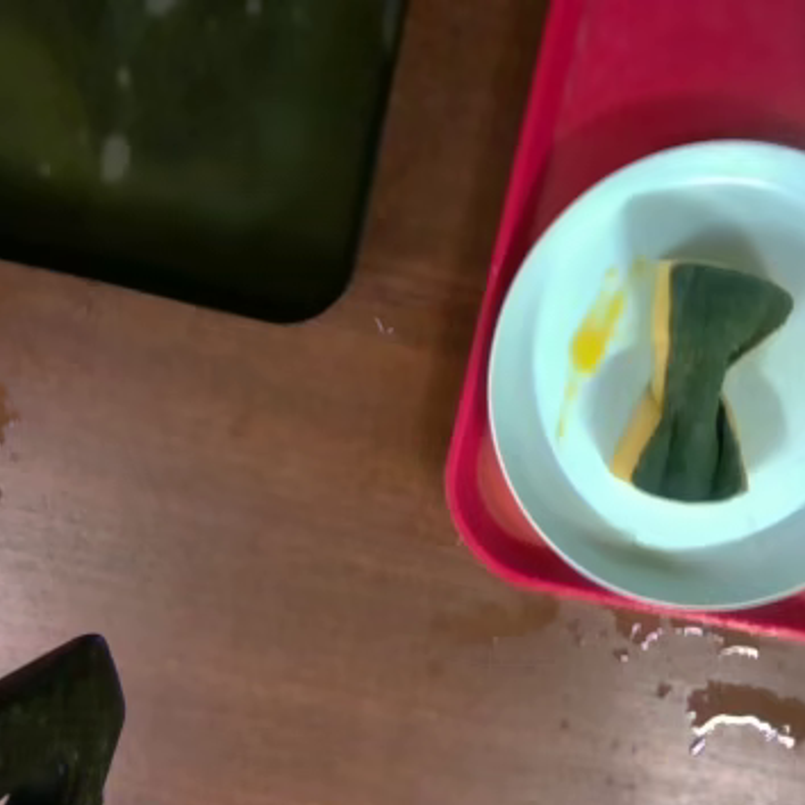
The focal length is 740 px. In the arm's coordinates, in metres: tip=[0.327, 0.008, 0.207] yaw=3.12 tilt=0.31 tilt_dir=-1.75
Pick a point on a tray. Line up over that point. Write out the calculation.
Tray: at (665, 76)
Spot straight below the gripper: (459, 417)
Gap right in the picture ≈ 0.081 m
Gap up in the picture ≈ 0.137 m
Picture right, in the arm's axes = (cos(yaw), sin(yaw)) = (cos(3.12), sin(3.12)) = (-1.000, 0.022)
Picture up, in the arm's axes = (-sin(yaw), cos(yaw)) = (-0.022, -1.000)
Move = gap right * picture right + gap up * picture up = 0.081 * (-1.000, 0.022) + 0.137 * (-0.022, -1.000) = (-0.084, -0.135) m
Goal = tip + move = (0.327, 0.008) + (-0.084, -0.135) = (0.243, -0.127) m
Length of the move = sqrt((-0.084)^2 + (-0.135)^2) = 0.159 m
Lined up before the move (within 0.02 m)? 0.159 >= 0.02, so no
